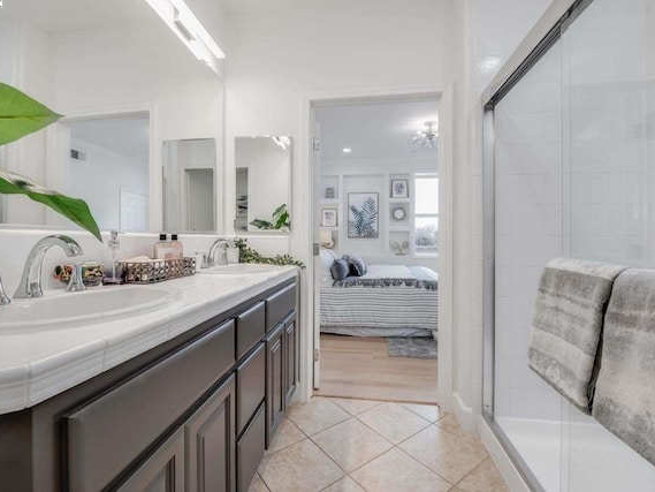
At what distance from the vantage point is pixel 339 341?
3.23m

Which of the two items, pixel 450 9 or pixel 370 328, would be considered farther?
pixel 370 328

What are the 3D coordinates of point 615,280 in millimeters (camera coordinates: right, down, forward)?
(710, 85, 799)

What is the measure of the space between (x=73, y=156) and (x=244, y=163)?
1108 mm

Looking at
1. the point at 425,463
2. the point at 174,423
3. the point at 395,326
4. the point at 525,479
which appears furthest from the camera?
the point at 395,326

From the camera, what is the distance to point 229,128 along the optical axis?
215cm

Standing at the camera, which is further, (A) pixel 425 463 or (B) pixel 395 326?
(B) pixel 395 326

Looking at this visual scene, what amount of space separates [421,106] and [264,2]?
6.71 feet

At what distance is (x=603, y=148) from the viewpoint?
1.22m

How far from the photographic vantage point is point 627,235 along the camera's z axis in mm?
1171

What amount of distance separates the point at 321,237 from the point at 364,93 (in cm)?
344

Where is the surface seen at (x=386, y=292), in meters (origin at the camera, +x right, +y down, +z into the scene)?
(0.60, 0.47, 3.32)

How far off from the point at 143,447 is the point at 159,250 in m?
1.08

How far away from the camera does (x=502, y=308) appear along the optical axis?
1703mm

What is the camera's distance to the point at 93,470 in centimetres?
48

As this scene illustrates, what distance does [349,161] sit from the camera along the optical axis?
5.64 metres

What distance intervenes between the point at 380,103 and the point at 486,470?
2091 mm

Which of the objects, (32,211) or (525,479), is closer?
(32,211)

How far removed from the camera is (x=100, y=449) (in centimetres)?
49

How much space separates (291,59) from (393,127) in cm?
238

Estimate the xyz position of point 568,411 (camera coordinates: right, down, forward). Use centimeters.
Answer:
(88, 61, 119)

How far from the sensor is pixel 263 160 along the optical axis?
210cm

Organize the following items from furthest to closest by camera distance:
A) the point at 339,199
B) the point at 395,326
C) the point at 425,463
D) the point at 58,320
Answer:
the point at 339,199
the point at 395,326
the point at 425,463
the point at 58,320
